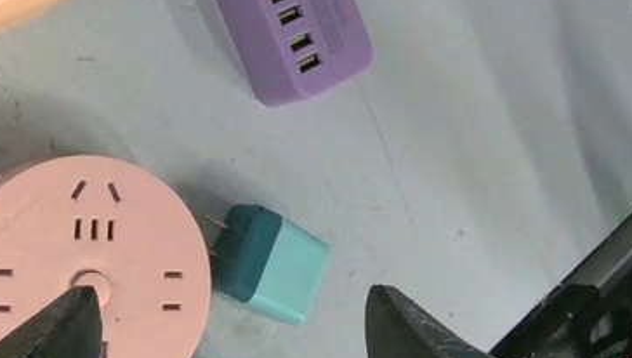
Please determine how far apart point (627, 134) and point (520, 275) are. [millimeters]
139
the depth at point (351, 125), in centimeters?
37.9
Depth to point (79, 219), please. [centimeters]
26.7
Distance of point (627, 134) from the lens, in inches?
20.4
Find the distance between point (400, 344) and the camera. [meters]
0.117
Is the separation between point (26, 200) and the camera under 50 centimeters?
yes
